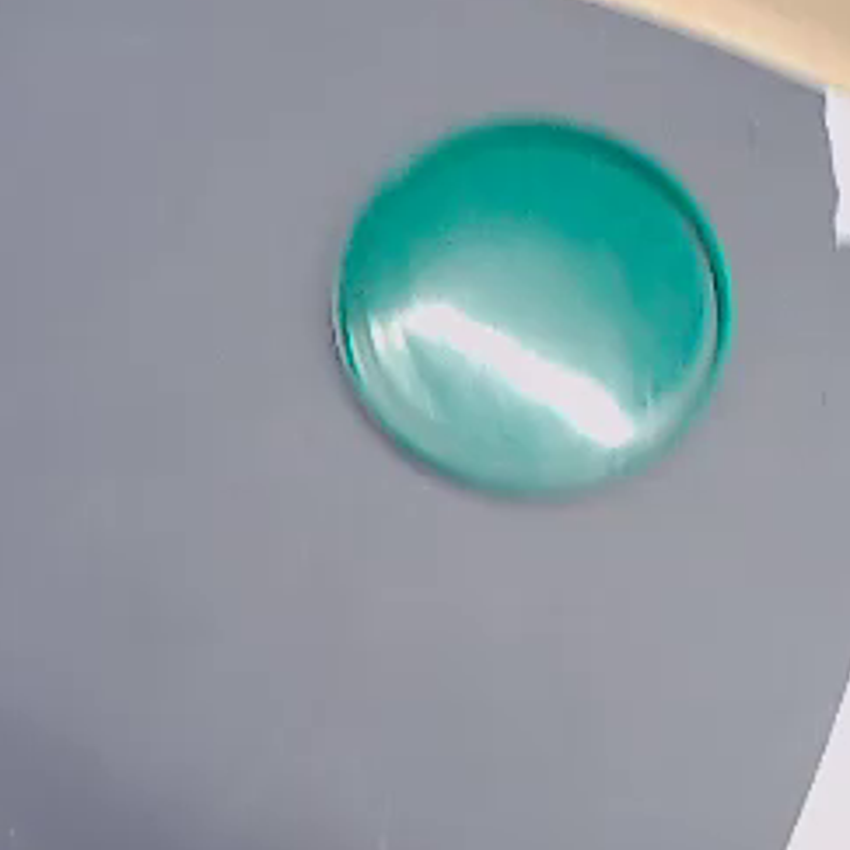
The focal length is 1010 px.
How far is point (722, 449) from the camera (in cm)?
21.3
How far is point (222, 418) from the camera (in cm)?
21.1
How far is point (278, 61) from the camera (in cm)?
22.7
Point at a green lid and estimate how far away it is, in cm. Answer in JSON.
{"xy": [533, 306], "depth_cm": 21.4}
